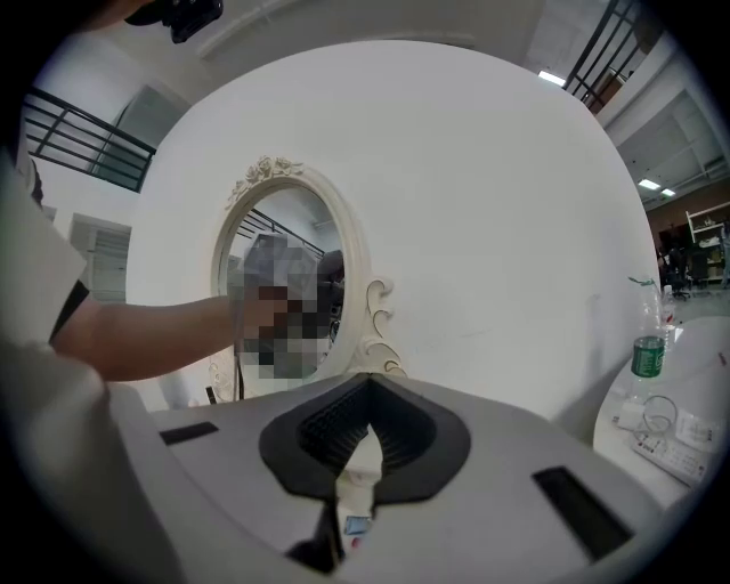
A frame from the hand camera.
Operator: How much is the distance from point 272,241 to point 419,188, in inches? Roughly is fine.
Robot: 12 in
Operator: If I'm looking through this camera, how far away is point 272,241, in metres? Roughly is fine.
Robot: 0.20 m
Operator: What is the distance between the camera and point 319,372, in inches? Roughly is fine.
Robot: 14 in
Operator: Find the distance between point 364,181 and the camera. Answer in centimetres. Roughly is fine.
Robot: 35 cm
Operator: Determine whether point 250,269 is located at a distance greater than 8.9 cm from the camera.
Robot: Yes
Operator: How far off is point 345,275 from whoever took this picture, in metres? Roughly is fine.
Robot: 0.35 m
